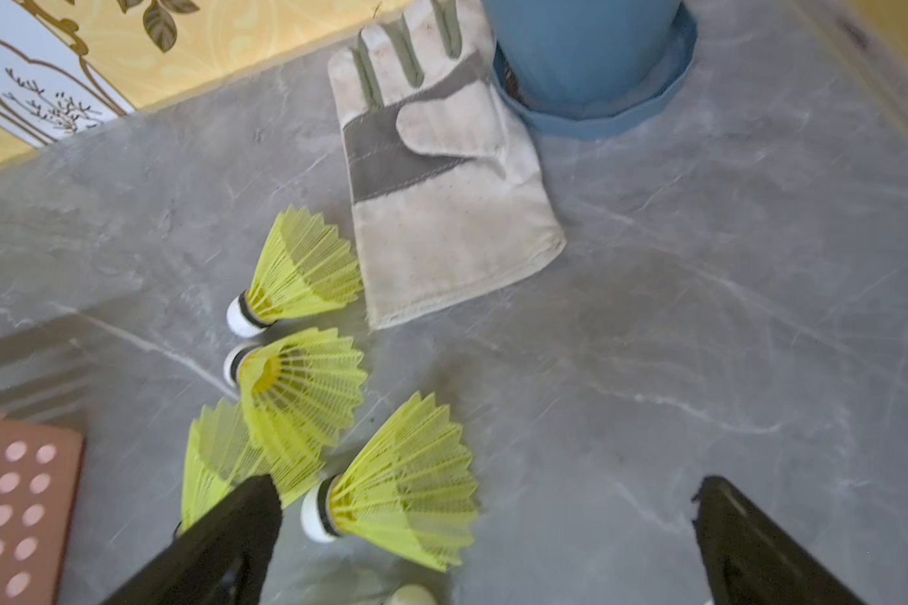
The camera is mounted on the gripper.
<question>Let's figure out how wide the white work glove is. Answer in m. Just the number.</question>
<answer>0.13</answer>
<question>The white work glove is how far from the camera? Answer in m. Just the number.</question>
<answer>0.28</answer>
<question>Straight-line distance, the white work glove at (455, 222) to the neon yellow-green plastic shuttlecock at (299, 379)? Answer in m. Just the number.</question>
<answer>0.13</answer>
